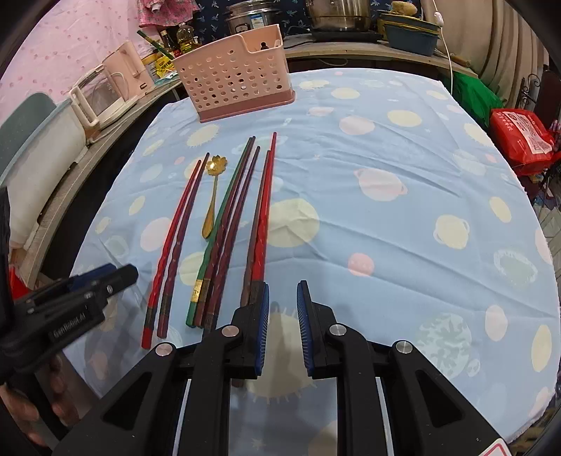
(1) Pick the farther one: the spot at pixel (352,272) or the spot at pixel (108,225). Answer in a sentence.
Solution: The spot at pixel (108,225) is further.
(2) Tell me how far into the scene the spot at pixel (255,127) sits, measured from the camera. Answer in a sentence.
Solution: The depth is 289 mm.
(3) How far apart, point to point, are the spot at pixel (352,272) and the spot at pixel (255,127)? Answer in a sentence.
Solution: I'd say 247 mm.
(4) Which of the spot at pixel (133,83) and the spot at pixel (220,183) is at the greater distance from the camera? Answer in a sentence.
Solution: It's the spot at pixel (133,83).
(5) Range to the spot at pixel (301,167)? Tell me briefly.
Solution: 219 mm.
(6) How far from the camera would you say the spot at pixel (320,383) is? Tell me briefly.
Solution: Depth: 114 mm.
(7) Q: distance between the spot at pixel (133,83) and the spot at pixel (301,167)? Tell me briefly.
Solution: ~758 mm
